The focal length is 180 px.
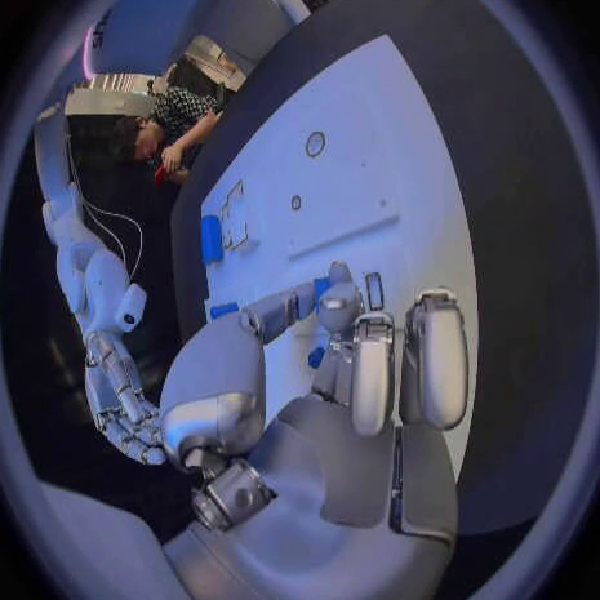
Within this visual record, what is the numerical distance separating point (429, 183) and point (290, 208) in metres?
0.126

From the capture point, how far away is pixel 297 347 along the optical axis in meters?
0.185

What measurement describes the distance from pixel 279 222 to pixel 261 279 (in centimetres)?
6.0

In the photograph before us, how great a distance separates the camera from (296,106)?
0.518 feet

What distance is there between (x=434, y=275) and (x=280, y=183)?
0.538 ft

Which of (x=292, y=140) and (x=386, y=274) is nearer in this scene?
(x=386, y=274)

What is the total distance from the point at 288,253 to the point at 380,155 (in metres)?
0.111

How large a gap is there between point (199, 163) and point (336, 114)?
40.6cm

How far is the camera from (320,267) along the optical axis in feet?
0.514

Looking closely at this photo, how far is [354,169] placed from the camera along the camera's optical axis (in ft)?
0.409

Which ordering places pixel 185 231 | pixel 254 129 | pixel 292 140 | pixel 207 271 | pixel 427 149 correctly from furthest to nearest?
pixel 185 231, pixel 207 271, pixel 254 129, pixel 292 140, pixel 427 149

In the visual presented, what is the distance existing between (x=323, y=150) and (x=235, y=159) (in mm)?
183

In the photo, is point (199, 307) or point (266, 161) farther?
point (199, 307)

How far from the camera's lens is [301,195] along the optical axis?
0.520 feet

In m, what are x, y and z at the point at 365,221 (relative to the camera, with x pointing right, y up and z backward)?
(0.051, 0.049, -0.124)

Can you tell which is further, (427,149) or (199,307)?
(199,307)

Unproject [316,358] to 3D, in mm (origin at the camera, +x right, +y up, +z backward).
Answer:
(15, -43, -157)

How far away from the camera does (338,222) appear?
138 millimetres

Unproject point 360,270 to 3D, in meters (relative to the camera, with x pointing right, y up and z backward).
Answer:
(0.048, 0.019, -0.134)

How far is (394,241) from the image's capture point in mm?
118

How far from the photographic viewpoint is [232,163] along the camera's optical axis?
0.817 ft

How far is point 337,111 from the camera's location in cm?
12.7

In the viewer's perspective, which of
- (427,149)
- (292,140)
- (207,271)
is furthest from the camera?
(207,271)
